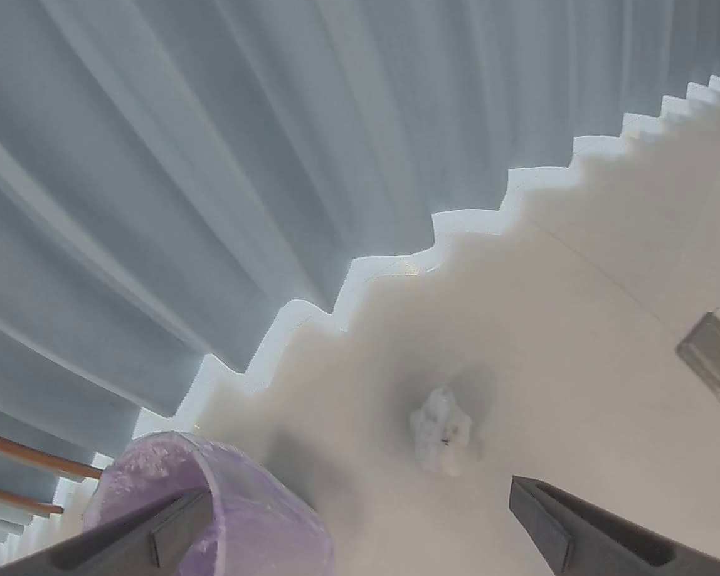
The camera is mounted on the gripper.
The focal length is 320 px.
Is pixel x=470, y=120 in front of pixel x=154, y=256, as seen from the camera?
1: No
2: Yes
1: No

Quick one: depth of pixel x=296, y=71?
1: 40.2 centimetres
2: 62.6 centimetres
1: 40.2 centimetres

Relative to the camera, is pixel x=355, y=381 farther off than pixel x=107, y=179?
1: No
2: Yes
2: Yes

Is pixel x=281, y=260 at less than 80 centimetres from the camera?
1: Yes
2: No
1: Yes

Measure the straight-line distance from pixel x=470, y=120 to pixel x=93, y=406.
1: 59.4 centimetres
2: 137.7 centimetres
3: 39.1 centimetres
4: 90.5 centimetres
4: 90.5 centimetres

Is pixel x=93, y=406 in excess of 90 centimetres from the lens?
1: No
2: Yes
1: No

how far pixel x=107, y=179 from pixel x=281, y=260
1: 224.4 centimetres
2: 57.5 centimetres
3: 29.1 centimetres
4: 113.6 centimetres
3: 29.1 centimetres

